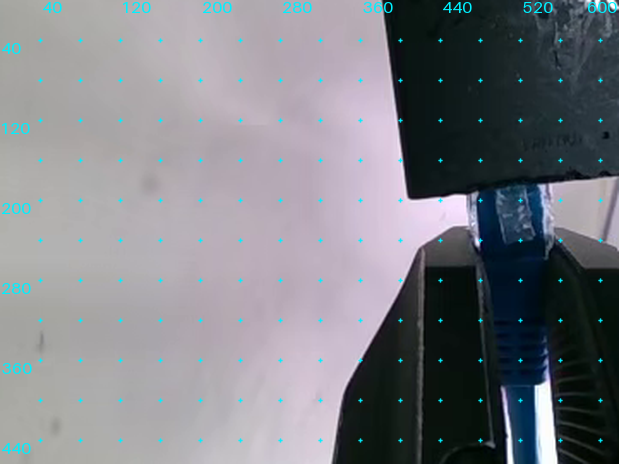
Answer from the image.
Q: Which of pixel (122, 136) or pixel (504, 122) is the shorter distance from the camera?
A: pixel (504, 122)
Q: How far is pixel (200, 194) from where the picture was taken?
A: approx. 157 millimetres
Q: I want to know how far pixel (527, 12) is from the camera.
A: approx. 71 millimetres
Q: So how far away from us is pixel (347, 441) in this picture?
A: approx. 63 millimetres
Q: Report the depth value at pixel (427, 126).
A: approx. 76 millimetres
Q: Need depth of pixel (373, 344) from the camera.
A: approx. 72 millimetres
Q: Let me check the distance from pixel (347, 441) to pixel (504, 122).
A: approx. 38 millimetres
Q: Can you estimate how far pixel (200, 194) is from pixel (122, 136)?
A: approx. 23 millimetres
